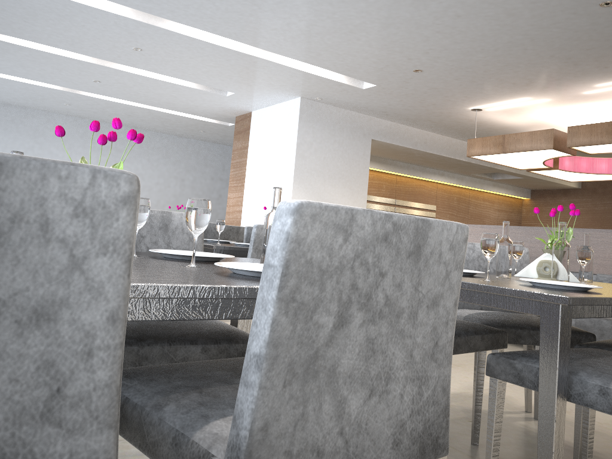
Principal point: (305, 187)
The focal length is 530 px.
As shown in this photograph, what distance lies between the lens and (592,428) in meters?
1.63

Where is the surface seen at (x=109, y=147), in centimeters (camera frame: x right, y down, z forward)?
(-365, -75, 981)

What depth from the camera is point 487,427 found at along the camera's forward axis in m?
1.43

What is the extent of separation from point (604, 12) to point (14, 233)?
170 inches

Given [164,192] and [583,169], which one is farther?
[164,192]

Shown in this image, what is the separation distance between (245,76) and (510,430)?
4804 millimetres

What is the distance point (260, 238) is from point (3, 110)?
8.03 metres

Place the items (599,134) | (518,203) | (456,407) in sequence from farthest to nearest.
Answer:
(518,203), (599,134), (456,407)

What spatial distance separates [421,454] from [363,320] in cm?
27

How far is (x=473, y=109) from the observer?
6655mm

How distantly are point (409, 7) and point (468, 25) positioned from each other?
22.0 inches

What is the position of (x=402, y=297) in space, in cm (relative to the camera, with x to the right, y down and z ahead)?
(14, 16, 77)

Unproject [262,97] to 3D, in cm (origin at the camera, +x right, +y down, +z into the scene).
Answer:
(-57, -120, 696)

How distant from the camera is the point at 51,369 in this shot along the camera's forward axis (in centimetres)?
44

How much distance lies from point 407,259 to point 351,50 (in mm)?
4443

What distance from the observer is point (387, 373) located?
0.76 metres

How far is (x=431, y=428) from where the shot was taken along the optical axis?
833 mm

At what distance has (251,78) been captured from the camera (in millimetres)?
6166

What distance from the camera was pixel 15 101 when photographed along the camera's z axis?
8591 mm

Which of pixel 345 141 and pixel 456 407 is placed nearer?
pixel 456 407

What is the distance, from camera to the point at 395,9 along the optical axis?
13.2ft

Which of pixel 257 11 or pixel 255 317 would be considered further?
pixel 257 11

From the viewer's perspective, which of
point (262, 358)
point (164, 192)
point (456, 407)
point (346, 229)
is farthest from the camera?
point (164, 192)
